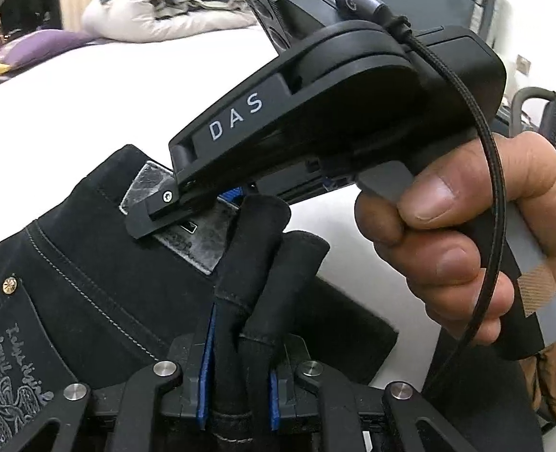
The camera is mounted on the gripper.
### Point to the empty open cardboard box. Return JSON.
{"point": null}

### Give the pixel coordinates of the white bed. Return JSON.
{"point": [112, 108]}

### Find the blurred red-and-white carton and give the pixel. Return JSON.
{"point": null}

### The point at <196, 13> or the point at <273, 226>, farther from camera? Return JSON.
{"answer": "point at <196, 13>"}

